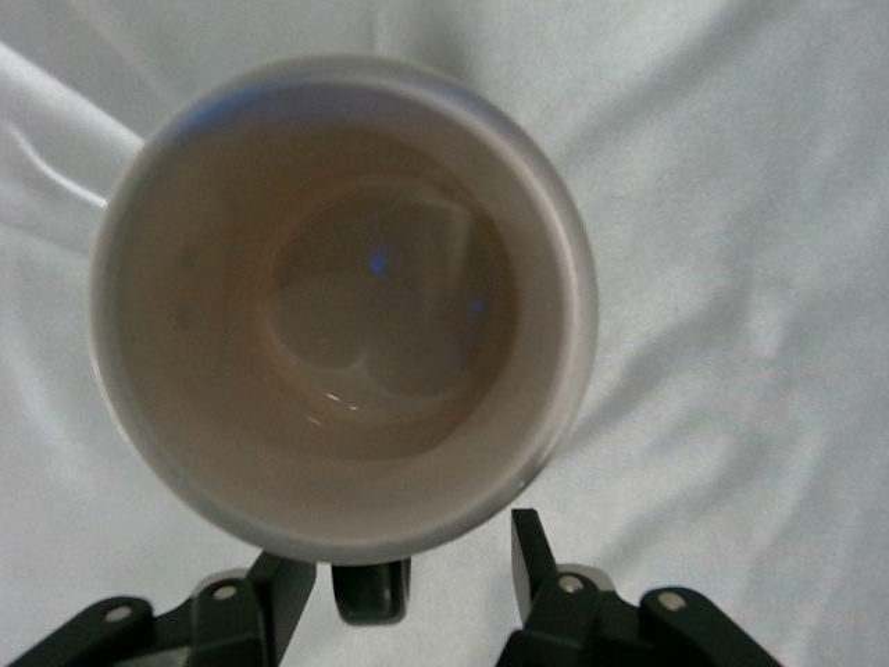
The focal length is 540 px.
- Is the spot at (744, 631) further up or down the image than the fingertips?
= down
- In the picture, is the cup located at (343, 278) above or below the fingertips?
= above
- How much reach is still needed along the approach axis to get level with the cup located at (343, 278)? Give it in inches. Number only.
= 1.0
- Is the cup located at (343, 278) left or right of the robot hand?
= left
